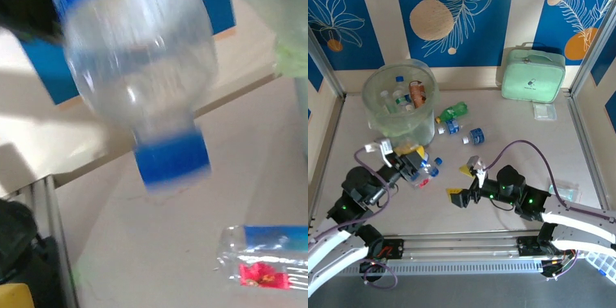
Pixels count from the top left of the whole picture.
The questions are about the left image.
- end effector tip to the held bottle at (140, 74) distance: 79 millimeters
